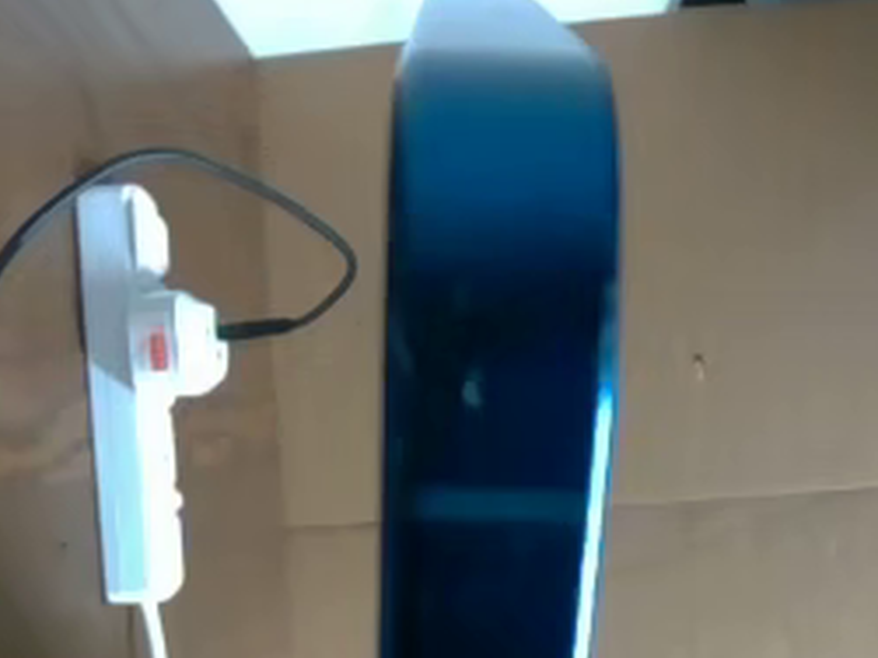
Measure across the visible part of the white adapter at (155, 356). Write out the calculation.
Actual size ≈ 20.3 cm
Opposite edges: (142, 190), (175, 588)
Size in the image = sqrt((175 - 142)^2 + (588 - 190)^2) = 399 px
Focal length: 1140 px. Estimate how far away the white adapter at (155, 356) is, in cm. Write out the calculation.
Depth = focal length * actual size / size in the image = 1140 * 20.3 / 399 = 58.0 cm
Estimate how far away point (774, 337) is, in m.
0.94
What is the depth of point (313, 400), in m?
0.99
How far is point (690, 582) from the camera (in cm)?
95.2
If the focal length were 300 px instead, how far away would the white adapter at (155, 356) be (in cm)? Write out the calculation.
Depth = focal length * actual size / size in the image = 300 * 20.3 / 399 = 15.3 cm
